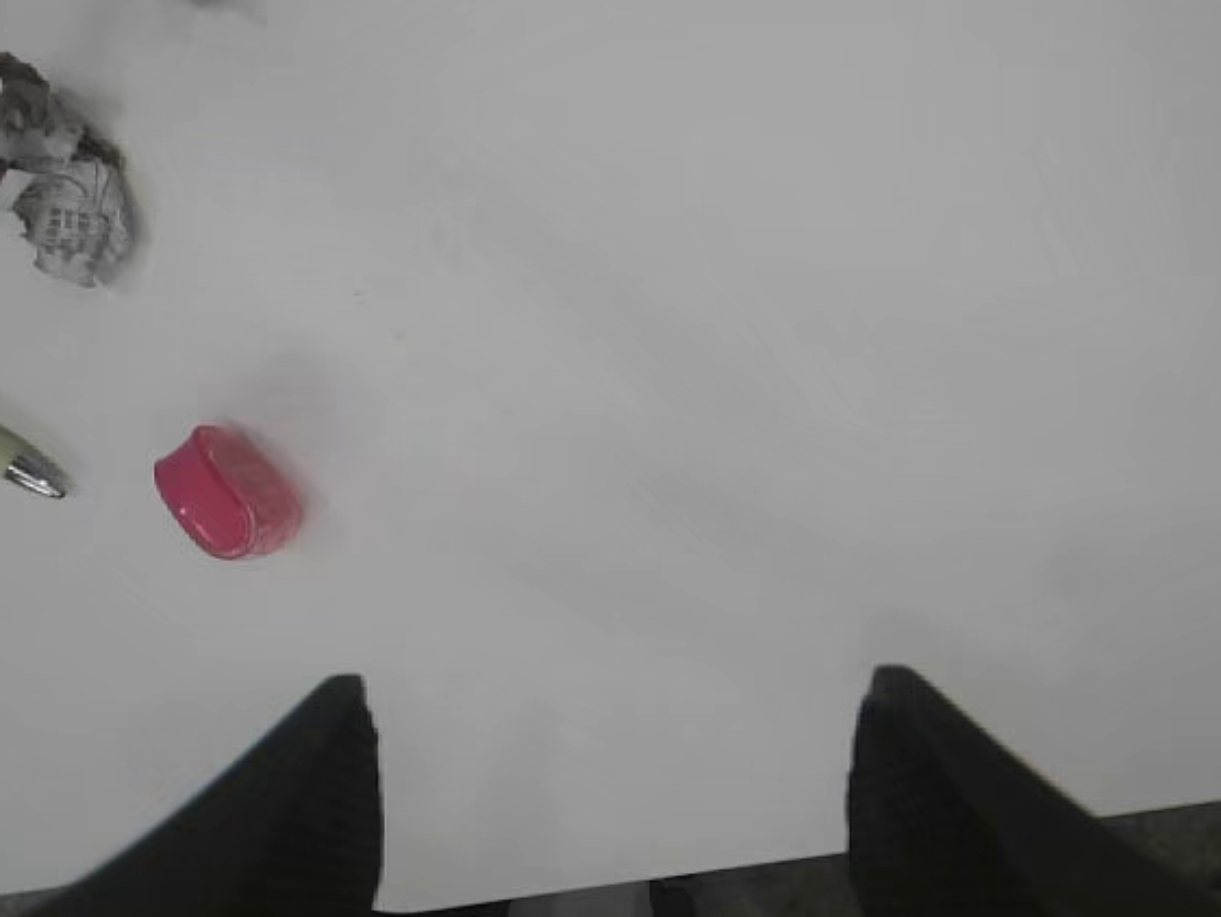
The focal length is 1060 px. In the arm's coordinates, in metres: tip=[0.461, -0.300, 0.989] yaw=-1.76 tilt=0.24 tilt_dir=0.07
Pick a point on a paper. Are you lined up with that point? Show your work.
Paper: pixel (42, 166)
Going straight down, the gripper lands at: (637, 431)
Offset right in the picture ≈ -0.169 m
Offset up in the picture ≈ 0.076 m
Picture right, in the arm's axes = (cos(yaw), sin(yaw)) = (cos(-1.76), sin(-1.76)) = (-0.188, -0.982)
Picture up, in the arm's axes = (-sin(yaw), cos(yaw)) = (0.982, -0.188)
Move = offset right × picture right + offset up × picture up = -0.169 × (-0.188, -0.982) + 0.076 × (0.982, -0.188) = (0.106, 0.152) m
Goal = tip + move = (0.461, -0.300) + (0.106, 0.152) = (0.567, -0.148) m
Length of the move = √(0.106² + 0.152²) = 0.185 m
Lined up (within 0.02 m)? 0.185 ≥ 0.02, so no
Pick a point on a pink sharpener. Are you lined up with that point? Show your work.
Pink sharpener: pixel (231, 498)
Going straight down, the gripper lands at: (637, 431)
Offset right in the picture ≈ -0.110 m
Offset up in the picture ≈ -0.014 m
Picture right, in the arm's axes = (cos(yaw), sin(yaw)) = (cos(-1.76), sin(-1.76)) = (-0.188, -0.982)
Picture up, in the arm's axes = (-sin(yaw), cos(yaw)) = (0.982, -0.188)
Move = offset right × picture right + offset up × picture up = -0.110 × (-0.188, -0.982) + (-0.014) × (0.982, -0.188) = (0.007, 0.111) m
Goal = tip + move = (0.461, -0.300) + (0.007, 0.111) = (0.468, -0.189) m
Length of the move = √(0.007² + 0.111²) = 0.111 m
Lined up (within 0.02 m)? 0.111 ≥ 0.02, so no
